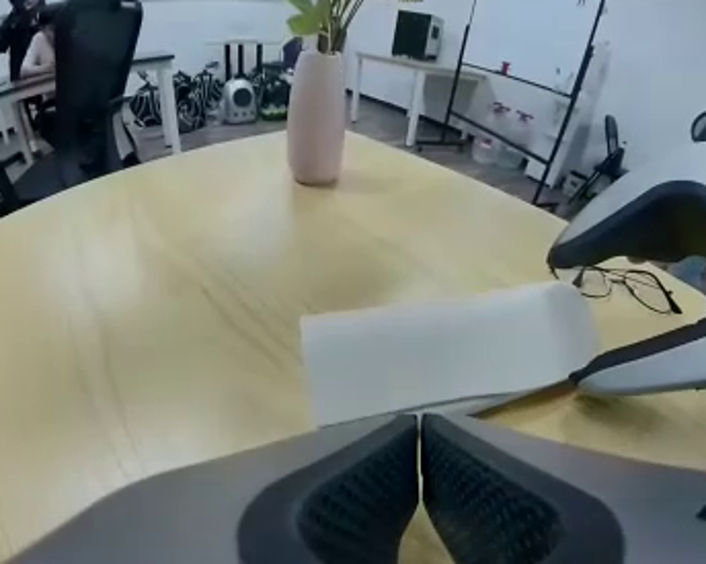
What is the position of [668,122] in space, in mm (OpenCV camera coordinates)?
(2619, -1382, 1619)

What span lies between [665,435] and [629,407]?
0.098ft

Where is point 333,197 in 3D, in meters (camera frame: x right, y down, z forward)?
(-0.020, -0.081, 0.301)

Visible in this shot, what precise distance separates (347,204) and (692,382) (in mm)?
282

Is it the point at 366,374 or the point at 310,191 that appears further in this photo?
the point at 310,191

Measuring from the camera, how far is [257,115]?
3.090 m

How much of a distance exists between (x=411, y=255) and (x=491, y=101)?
136.36 inches

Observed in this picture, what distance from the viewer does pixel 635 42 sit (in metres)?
1.559

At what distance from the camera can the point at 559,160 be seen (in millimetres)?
2395

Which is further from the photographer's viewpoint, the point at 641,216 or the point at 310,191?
the point at 310,191

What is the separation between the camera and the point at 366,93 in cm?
436.5

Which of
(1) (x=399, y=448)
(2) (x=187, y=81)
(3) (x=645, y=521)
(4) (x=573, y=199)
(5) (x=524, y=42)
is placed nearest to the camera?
(3) (x=645, y=521)

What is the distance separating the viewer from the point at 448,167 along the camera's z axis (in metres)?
2.593

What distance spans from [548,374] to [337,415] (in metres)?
0.109

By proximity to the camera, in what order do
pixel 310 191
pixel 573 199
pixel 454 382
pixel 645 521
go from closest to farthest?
pixel 645 521
pixel 454 382
pixel 310 191
pixel 573 199

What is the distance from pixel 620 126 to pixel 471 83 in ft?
5.381

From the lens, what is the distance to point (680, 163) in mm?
91

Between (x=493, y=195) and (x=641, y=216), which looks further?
(x=493, y=195)

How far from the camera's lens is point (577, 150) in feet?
7.752

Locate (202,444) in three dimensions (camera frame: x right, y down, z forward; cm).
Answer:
(-6.9, 7.1, 12.9)

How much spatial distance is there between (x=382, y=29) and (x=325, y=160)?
4.838 meters

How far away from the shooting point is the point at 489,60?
1.975 m

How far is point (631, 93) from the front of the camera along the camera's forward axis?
69.96 inches
